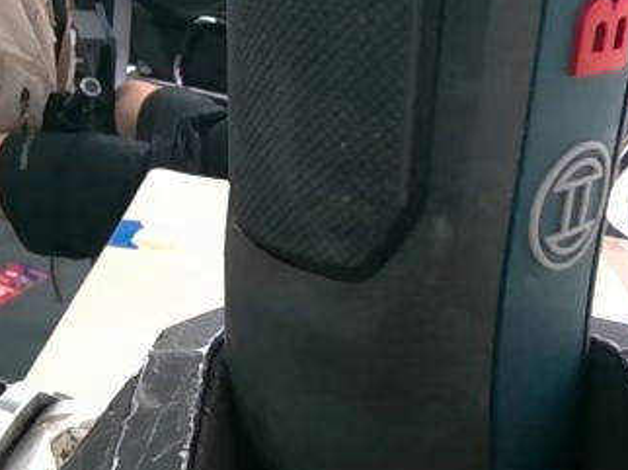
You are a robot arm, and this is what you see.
camera depth of the barrel near (400, 172):
59 mm
viewer distance to the surface at (531, 293):
63 mm
further back: the surface at (389, 244) or the table near (178, 223):
The table near (178, 223)
